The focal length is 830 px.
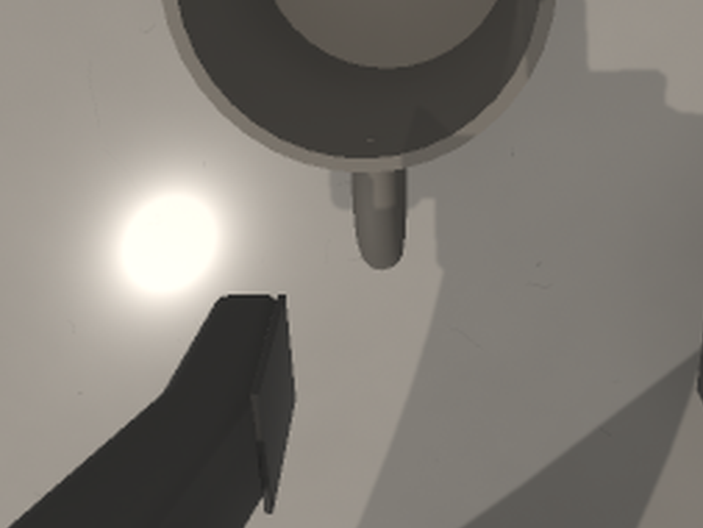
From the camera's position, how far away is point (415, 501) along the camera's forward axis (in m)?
0.307

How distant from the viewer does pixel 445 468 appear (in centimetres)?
29.9

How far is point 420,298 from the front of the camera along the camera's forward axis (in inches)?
10.55

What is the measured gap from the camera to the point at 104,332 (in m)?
0.286

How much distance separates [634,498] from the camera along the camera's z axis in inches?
11.68

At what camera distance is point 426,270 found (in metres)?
0.263

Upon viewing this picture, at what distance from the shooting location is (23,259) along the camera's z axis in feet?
0.907

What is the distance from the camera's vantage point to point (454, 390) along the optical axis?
28.3cm
